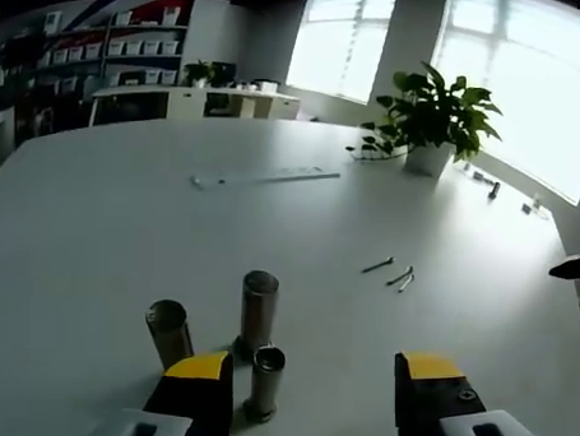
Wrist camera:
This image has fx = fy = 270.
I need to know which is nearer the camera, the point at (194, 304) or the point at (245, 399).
The point at (245, 399)
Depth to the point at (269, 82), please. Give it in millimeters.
3535mm
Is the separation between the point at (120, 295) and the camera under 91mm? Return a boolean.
False
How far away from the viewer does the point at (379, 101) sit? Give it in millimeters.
773mm
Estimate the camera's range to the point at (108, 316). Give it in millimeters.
160mm
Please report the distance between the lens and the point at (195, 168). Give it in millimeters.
441mm
